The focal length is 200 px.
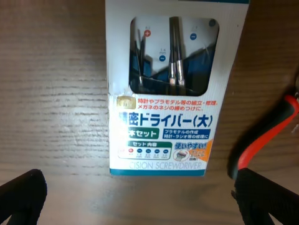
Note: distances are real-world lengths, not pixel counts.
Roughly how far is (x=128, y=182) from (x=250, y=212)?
0.407ft

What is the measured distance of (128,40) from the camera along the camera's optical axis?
11.1 centimetres

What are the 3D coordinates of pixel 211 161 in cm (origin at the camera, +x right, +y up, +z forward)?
(5.5, -4.4, 18.5)

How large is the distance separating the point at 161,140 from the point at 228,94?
62 millimetres

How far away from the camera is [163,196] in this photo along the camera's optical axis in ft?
0.67

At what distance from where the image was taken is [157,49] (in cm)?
11.9

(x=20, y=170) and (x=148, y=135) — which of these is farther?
(x=20, y=170)

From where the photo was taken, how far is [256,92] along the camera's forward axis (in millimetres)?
157

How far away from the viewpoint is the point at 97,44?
0.13m

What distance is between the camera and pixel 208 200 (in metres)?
0.21

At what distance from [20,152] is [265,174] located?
0.736ft

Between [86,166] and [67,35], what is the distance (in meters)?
0.11

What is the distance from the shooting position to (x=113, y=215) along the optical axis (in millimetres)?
211

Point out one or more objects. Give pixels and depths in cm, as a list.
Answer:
- blue-and-white screwdriver box (170, 113): 13.3 cm

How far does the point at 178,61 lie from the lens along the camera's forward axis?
0.12 metres

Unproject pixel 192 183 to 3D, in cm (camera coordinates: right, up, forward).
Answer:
(4.1, -6.9, 19.7)

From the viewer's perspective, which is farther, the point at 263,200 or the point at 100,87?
the point at 100,87

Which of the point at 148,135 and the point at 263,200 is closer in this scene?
the point at 263,200
